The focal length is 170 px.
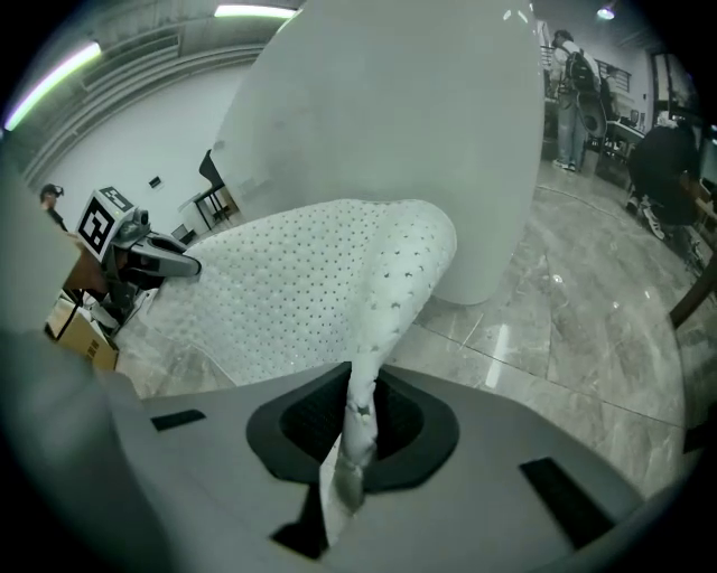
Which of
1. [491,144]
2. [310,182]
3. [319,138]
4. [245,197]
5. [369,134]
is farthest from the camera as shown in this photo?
[245,197]

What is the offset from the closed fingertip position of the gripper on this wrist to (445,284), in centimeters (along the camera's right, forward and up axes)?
(18.3, 22.5, 4.8)

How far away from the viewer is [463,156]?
0.16m

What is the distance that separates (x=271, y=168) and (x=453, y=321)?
62.4 cm

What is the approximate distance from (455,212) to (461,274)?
0.12 metres

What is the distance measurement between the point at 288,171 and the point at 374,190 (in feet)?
0.88

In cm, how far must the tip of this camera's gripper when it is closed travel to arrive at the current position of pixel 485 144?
26.3

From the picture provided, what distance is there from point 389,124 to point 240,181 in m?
0.81

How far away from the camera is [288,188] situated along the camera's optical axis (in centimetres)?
43.9

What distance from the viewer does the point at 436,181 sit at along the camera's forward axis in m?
0.21

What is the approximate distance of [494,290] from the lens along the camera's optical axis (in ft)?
1.00

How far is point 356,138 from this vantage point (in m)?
0.22

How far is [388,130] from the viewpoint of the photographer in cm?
18.8

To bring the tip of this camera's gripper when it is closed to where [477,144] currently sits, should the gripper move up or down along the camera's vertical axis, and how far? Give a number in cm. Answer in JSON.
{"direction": "up", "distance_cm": 21.4}

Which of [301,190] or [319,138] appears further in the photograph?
[301,190]

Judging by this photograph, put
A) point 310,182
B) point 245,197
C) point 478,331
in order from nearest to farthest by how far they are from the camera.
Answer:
point 478,331 < point 310,182 < point 245,197

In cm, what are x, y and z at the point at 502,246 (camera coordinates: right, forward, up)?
(22.5, 22.1, 5.6)

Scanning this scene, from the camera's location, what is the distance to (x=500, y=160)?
0.461 ft

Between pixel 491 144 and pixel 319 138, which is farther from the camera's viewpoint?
pixel 319 138

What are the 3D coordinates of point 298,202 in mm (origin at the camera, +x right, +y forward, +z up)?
(-184, 459, 238)

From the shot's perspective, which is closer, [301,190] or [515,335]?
[515,335]

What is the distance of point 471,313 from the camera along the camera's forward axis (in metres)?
0.32

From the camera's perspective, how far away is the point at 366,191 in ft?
0.96

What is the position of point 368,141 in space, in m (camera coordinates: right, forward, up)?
(0.011, 0.217, 0.216)

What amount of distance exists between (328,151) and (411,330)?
0.39 m

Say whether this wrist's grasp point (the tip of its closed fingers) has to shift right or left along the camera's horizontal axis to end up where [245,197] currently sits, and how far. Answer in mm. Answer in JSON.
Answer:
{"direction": "left", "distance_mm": 590}

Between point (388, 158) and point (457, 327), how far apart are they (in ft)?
1.08
